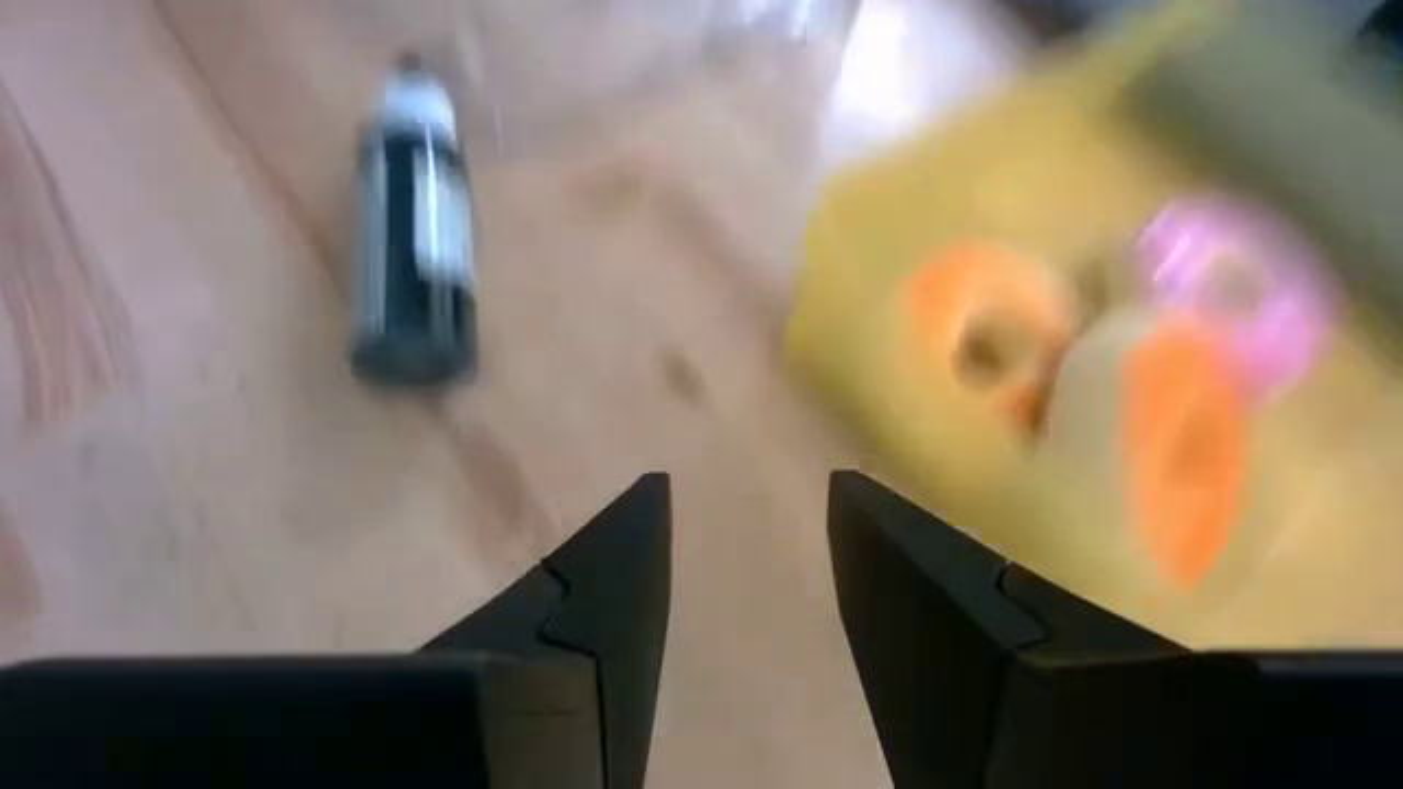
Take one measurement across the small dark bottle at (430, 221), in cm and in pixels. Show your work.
True span ≈ 3.0 cm
Edges: (362, 221), (470, 221)
Span in the image = 470 − 362 = 108 px
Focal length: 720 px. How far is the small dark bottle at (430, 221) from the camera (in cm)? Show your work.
Depth = focal length × true span ÷ span in the image = 720 × 3.0 ÷ 108 = 20.0 cm
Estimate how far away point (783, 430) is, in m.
0.234
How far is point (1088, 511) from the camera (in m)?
0.193
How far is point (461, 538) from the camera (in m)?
0.199
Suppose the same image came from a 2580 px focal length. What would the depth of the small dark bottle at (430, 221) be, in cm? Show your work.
Depth = focal length × true span ÷ span in the image = 2580 × 3.0 ÷ 108 = 71.7 cm
